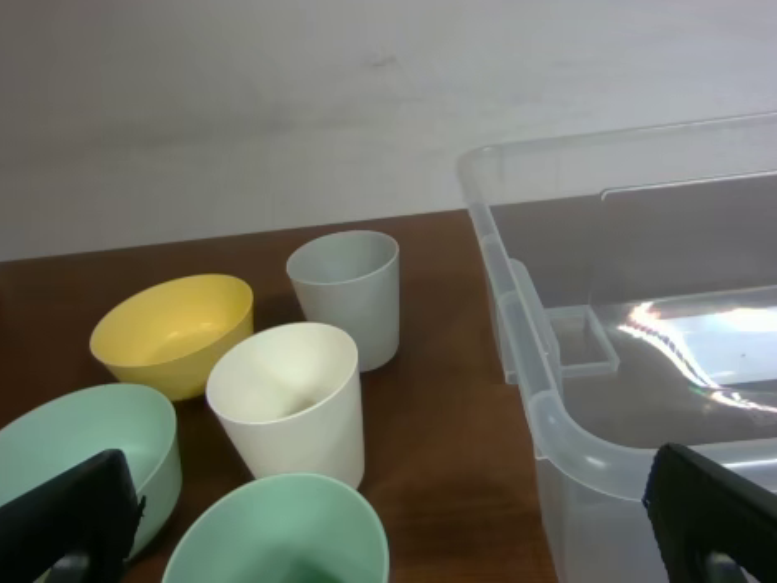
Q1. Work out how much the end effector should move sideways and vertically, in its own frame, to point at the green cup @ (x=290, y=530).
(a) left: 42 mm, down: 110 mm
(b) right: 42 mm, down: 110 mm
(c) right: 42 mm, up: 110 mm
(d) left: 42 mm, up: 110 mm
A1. (a)

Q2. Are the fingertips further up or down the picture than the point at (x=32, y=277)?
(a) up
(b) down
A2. (b)

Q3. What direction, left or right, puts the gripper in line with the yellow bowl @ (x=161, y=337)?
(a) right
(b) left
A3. (b)

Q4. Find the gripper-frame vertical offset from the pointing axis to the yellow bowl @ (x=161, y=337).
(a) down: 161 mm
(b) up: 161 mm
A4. (a)

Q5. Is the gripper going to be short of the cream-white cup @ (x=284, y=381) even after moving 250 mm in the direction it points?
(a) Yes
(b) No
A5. (b)

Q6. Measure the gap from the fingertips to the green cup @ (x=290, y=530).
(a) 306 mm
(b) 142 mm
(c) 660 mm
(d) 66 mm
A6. (b)

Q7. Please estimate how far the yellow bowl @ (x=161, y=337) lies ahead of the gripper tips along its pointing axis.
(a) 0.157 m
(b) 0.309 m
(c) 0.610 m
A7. (b)

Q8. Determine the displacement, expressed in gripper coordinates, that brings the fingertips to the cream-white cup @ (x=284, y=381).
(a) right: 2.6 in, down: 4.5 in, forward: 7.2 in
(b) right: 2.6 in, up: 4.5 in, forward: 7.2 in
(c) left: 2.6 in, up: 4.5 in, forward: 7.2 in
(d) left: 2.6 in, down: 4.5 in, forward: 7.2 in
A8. (d)

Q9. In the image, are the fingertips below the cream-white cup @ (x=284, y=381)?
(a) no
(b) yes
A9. (b)

